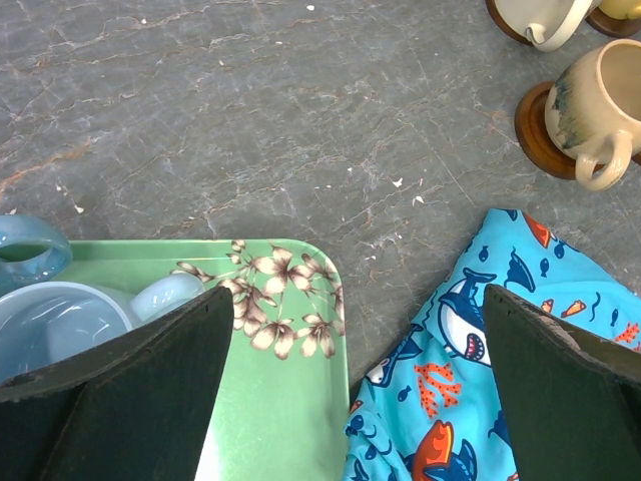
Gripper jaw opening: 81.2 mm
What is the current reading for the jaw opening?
81.2 mm
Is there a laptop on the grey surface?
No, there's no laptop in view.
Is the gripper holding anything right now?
No, its jaws are wide apart with nothing held between them.
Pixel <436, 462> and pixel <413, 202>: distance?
0.215 meters
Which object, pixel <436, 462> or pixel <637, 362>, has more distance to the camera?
pixel <436, 462>
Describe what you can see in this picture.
A gripper's two dark jaws are open above a grey marbled surface with a green flower-patterned tray holding light blue cups, a bright blue cloth with a shark print, and some cups on round brown coasters.
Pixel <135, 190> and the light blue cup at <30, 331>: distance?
0.128 meters
